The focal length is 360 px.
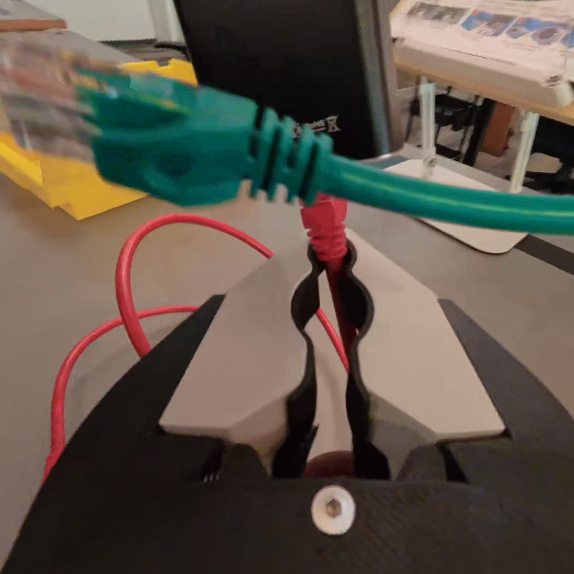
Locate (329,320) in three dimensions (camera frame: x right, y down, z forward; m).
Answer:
(0.041, 0.027, 0.309)

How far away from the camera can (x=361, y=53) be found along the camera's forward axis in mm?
69

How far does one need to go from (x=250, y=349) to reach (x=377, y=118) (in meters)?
0.058

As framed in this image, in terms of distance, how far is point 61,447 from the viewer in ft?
0.759

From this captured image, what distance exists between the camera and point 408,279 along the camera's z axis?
0.099 metres

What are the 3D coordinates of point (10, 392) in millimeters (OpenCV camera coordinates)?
(-178, 67, 269)

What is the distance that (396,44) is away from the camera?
0.394m

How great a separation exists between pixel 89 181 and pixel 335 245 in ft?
1.234

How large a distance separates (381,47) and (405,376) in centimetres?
6.9

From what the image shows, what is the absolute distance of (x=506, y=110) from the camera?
219.9cm

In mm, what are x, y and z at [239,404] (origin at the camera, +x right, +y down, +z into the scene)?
(-8, 22, 71)

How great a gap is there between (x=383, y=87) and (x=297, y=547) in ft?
0.268

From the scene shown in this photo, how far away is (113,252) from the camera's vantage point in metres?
0.380

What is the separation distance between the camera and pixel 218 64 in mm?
84

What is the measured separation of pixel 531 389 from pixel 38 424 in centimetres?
28.0

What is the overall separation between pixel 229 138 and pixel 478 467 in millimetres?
68

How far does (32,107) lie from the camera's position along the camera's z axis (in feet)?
0.193

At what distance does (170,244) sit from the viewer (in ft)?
1.287
